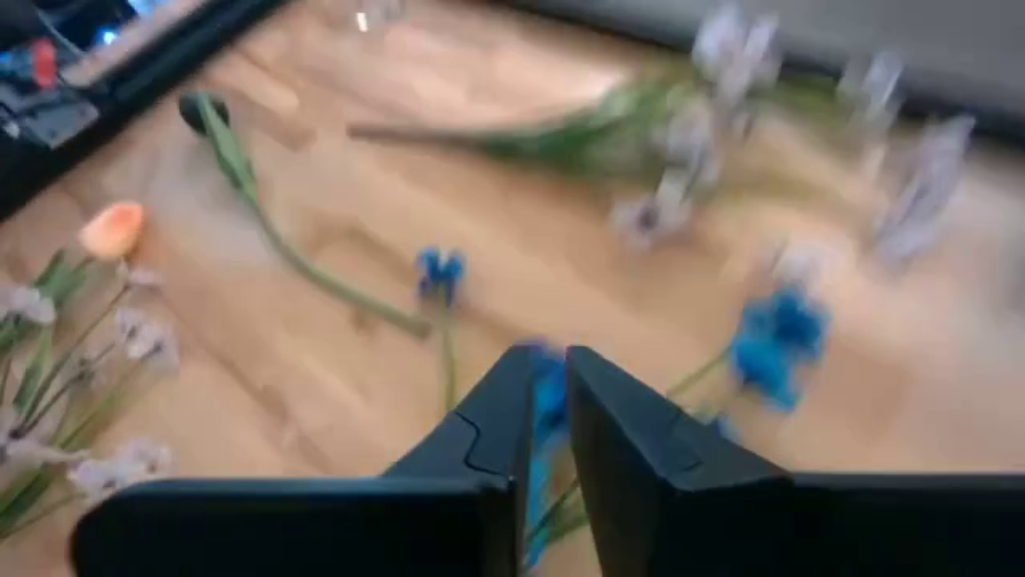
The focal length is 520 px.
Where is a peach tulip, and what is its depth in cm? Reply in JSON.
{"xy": [108, 234], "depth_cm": 37.0}
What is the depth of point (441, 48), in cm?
43.8
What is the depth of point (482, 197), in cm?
34.1
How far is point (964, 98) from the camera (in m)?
0.279
